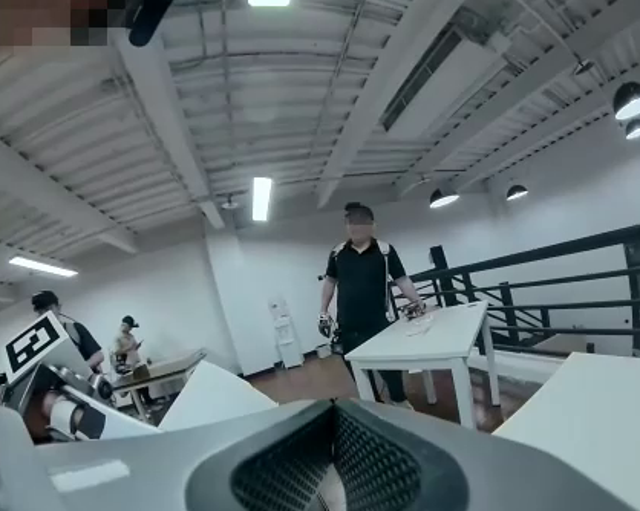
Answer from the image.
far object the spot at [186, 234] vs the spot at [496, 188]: the spot at [496, 188]
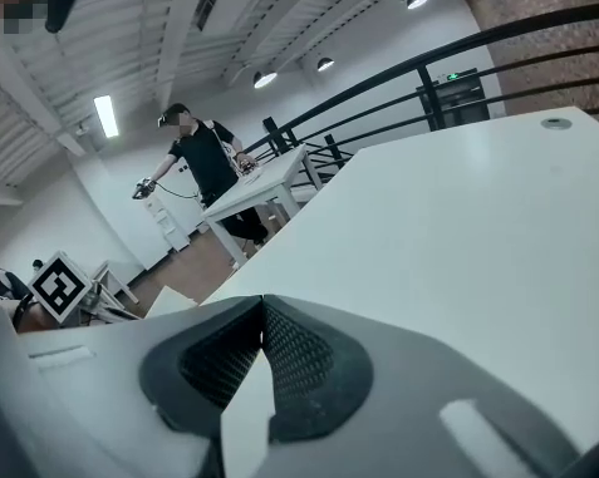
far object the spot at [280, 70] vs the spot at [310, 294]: the spot at [280, 70]
